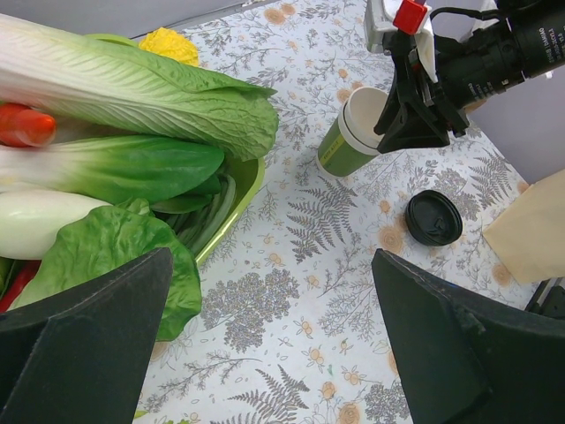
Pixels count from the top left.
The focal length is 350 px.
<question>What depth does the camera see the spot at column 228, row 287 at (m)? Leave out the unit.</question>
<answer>0.428</answer>
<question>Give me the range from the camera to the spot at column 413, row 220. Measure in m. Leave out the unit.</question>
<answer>0.529</answer>
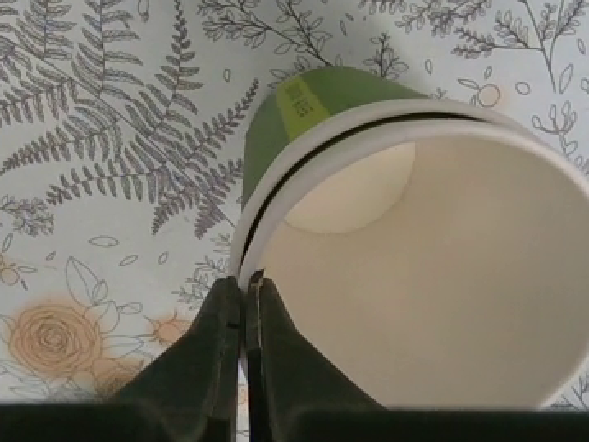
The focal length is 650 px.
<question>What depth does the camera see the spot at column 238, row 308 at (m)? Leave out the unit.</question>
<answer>0.126</answer>
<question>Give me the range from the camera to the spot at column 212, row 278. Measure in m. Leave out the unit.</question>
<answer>0.284</answer>
